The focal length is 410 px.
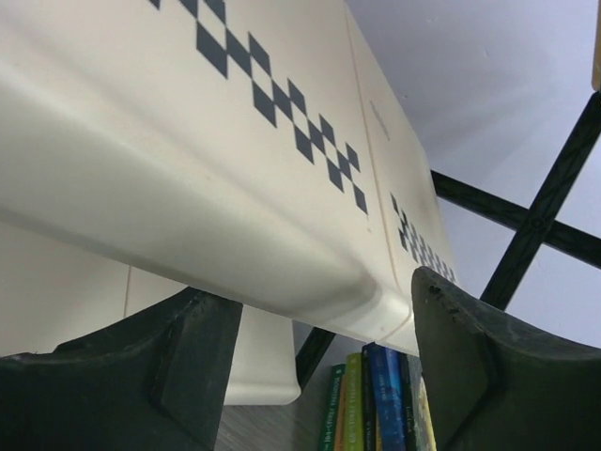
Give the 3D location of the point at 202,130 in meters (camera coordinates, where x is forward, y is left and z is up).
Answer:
(0.091, 0.021, 0.021)

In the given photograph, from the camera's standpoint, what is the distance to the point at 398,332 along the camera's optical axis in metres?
0.19

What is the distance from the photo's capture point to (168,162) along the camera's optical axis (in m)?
0.08

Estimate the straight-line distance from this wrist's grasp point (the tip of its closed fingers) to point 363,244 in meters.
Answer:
0.03

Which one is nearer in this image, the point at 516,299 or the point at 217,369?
the point at 217,369

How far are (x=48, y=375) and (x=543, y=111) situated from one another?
559 mm

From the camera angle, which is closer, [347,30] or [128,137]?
[128,137]

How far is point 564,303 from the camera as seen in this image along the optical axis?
657 mm

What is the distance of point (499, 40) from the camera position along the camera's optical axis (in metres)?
0.43

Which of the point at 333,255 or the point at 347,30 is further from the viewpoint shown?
the point at 347,30

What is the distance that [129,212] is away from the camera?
82 mm

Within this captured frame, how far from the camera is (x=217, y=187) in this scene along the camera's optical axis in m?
0.09

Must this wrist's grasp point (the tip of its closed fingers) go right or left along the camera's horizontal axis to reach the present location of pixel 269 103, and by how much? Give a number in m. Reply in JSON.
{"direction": "left", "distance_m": 0.019}

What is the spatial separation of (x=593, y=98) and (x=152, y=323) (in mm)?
395

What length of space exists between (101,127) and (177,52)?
0.111ft

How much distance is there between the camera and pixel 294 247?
0.375 ft

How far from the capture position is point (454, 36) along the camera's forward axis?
0.44 metres

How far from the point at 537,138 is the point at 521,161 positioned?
0.115ft

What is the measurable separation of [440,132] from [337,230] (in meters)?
0.42

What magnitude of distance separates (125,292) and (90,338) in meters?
0.24

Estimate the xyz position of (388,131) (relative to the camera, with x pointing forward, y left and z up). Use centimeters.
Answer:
(30.2, -6.7, 7.1)

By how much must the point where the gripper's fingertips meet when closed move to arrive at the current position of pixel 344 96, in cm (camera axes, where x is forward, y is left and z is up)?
(6.9, -1.4, 8.8)

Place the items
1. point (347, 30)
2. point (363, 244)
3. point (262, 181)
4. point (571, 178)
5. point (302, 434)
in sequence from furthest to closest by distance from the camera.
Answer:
point (302, 434)
point (571, 178)
point (347, 30)
point (363, 244)
point (262, 181)

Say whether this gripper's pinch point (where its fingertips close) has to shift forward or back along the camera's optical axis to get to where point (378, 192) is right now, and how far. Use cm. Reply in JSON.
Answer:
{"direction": "forward", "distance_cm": 7.2}

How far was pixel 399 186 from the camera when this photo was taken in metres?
0.28

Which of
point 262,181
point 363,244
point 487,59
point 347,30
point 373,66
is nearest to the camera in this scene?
point 262,181

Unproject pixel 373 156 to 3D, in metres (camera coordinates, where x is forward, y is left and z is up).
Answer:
(0.234, -0.043, 0.040)
